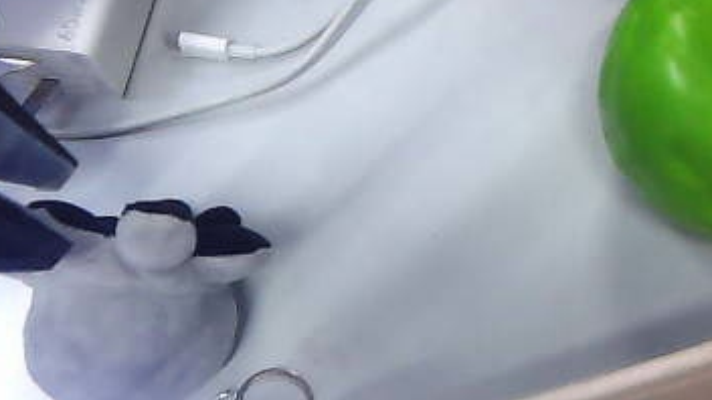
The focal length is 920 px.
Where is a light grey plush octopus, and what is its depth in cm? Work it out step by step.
Position in the image: (132, 320)
Edge pixels: (32, 304), (238, 313)
Apparent size = √((238 - 32)² + (313 - 304)²) = 206 px
Physical size ≈ 5.7 cm
Depth = focal length · physical size / apparent size = 920 · 5.7 / 206 = 25.5 cm
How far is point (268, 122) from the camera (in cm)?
31.7
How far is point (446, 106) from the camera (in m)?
0.30
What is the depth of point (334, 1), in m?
0.33
